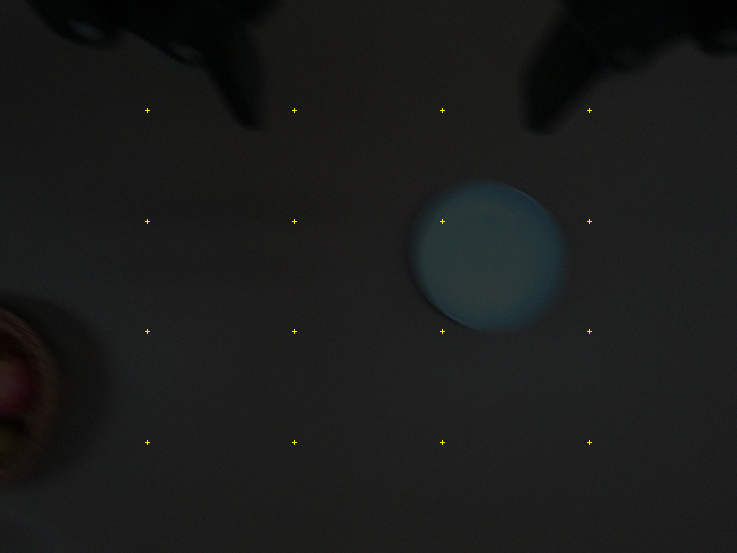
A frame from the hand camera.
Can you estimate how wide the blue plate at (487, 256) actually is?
~0.200 m
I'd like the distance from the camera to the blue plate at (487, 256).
~0.615 m
